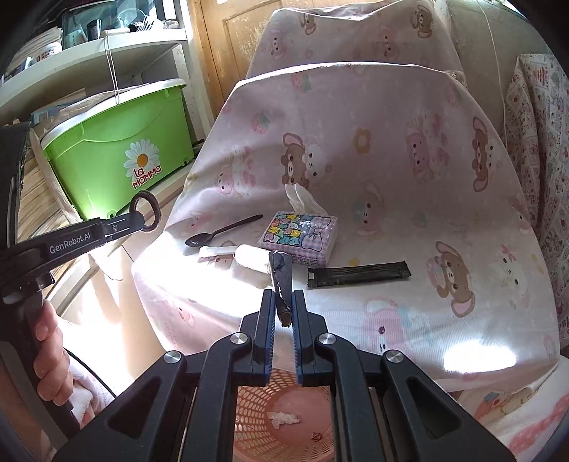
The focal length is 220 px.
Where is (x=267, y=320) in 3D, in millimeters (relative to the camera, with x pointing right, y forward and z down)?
(-8, 92, 36)

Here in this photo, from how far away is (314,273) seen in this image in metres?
0.211

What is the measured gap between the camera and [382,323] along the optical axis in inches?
6.23

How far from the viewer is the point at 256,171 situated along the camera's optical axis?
28.1 centimetres

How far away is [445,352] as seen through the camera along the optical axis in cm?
12.0

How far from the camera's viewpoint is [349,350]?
69 millimetres

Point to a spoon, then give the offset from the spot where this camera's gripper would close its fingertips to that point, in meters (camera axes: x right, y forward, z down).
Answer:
(199, 240), offset (-0.120, 0.161, -0.036)

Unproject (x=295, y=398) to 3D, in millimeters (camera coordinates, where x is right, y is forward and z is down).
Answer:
(29, 453, 405)

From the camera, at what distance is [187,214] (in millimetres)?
325

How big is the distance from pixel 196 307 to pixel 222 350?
0.169m

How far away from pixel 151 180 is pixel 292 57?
1.532ft

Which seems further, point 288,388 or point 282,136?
point 288,388

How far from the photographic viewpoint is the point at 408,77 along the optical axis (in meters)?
0.173

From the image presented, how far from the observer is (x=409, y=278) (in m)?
0.186

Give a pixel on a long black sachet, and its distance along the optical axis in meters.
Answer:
[359,274], 0.196 meters

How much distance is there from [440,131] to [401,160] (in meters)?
0.070

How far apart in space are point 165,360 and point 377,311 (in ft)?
0.536

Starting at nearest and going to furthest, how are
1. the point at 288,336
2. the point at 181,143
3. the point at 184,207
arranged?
the point at 288,336 < the point at 184,207 < the point at 181,143

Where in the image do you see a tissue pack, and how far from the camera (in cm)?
[297,240], 21.8 cm

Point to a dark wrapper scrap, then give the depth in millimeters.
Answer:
(281, 280), 131 millimeters

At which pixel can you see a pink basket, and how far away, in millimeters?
(256, 401), 397 millimeters

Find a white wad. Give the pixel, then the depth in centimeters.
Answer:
(283, 419), 40.5 centimeters

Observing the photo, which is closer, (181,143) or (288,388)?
(288,388)
